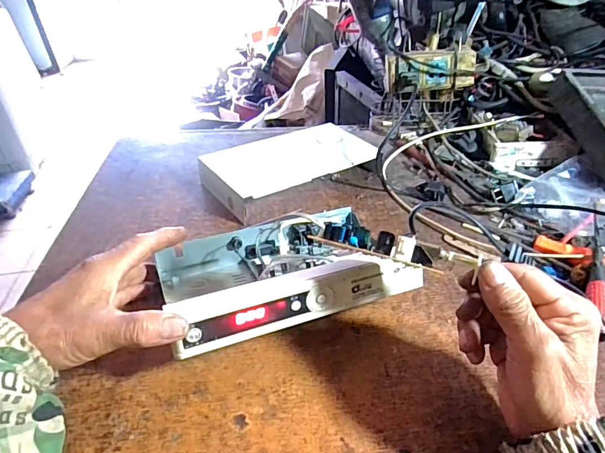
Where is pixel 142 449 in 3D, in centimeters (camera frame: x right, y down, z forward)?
(-11.2, 15.8, 32.6)

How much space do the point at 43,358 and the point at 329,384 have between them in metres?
0.204

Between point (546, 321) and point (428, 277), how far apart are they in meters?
0.183

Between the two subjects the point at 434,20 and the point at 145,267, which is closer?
the point at 145,267

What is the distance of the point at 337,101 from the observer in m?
1.376

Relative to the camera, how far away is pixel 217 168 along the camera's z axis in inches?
23.09

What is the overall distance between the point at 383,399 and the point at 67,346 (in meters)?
0.231

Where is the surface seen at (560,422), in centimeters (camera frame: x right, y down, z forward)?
(15.4, 11.7, 25.5)

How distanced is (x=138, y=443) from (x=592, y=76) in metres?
0.783

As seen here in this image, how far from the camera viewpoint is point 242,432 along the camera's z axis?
0.333 m

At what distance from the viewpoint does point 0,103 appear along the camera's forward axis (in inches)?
91.03

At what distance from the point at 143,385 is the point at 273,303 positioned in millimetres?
124

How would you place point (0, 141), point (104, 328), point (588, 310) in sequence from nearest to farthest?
point (588, 310), point (104, 328), point (0, 141)

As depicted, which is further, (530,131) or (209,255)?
(530,131)

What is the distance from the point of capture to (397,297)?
0.445 metres

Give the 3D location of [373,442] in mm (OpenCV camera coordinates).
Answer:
(52, 158, 324)

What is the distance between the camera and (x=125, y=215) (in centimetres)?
56.7

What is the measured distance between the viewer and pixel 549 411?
0.841 feet

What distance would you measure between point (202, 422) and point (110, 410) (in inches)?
2.81

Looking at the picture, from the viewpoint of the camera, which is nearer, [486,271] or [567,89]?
[486,271]

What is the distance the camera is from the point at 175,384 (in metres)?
0.368

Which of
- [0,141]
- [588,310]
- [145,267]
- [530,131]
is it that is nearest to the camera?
[588,310]

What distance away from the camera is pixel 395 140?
0.751m
